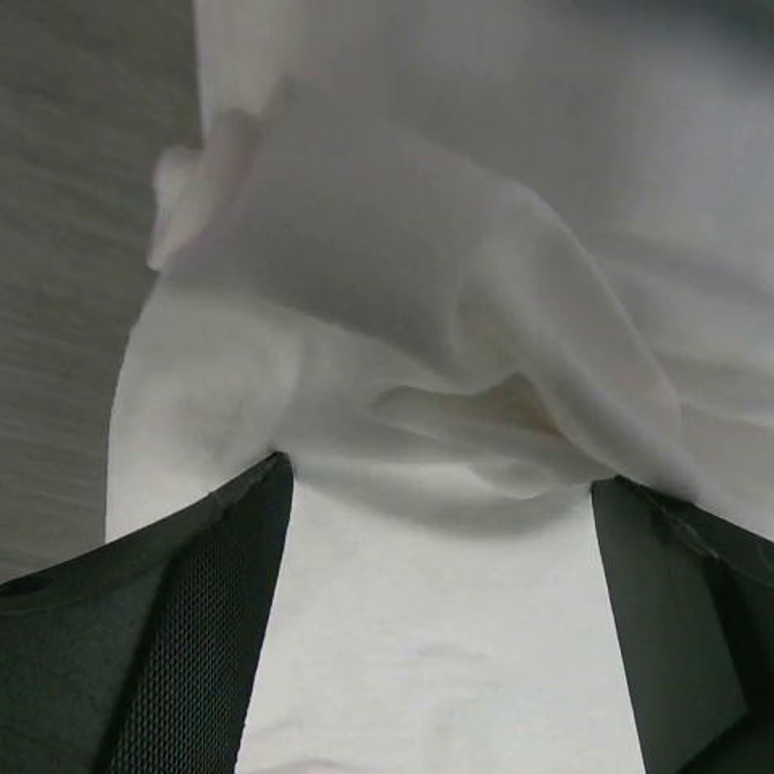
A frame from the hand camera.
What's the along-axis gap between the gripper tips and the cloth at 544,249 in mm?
12
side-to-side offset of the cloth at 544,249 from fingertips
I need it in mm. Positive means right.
19
